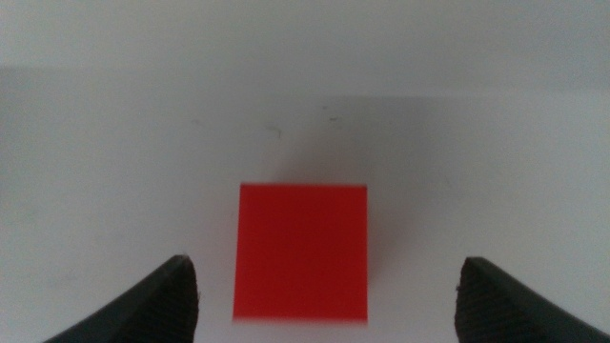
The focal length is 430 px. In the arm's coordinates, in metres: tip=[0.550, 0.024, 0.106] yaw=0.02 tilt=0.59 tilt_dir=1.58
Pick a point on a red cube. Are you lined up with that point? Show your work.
Red cube: at (301, 239)
Where the gripper would land: (320, 287)
Offset right in the image: about -0.007 m
Offset up in the image: about 0.017 m
Image right, in the arm's axes = (cos(yaw), sin(yaw)) = (cos(0.02), sin(0.02)) = (1.000, 0.020)
Image up, in the arm's axes = (-sin(yaw), cos(yaw)) = (-0.020, 1.000)
Move = offset right * image right + offset up * image up = -0.007 * (1.000, 0.020) + 0.017 * (-0.020, 1.000) = (-0.007, 0.017) m
Goal = tip + move = (0.550, 0.024) + (-0.007, 0.017) = (0.543, 0.041) m
Distance to move = sqrt((-0.007)^2 + 0.017^2) = 0.018 m
Lined up (within 0.02 m)? 0.018 < 0.02, so yes
